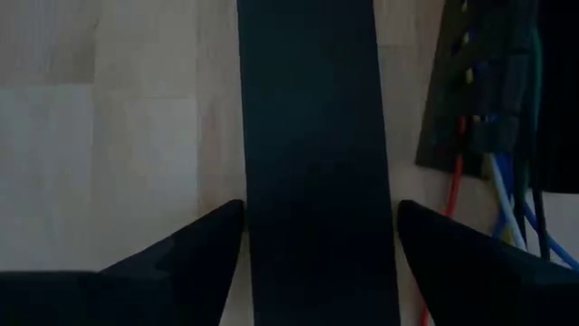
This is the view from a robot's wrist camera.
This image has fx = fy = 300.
Relative to the camera, the long black strip at (320, 214) sits at a depth of 10.2 cm.
